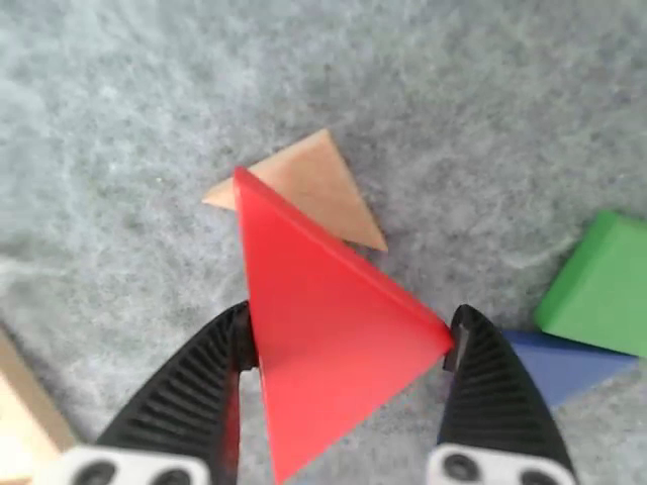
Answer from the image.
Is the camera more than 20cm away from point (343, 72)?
No

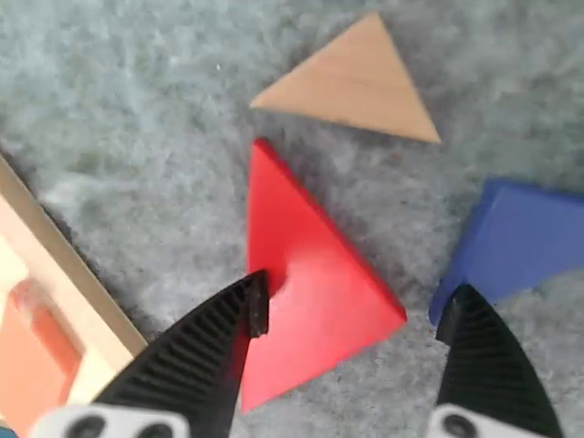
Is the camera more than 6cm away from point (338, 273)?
Yes

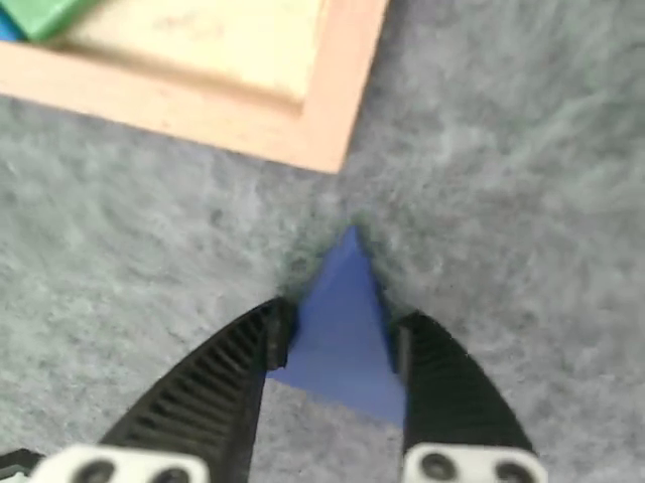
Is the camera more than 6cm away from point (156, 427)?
Yes

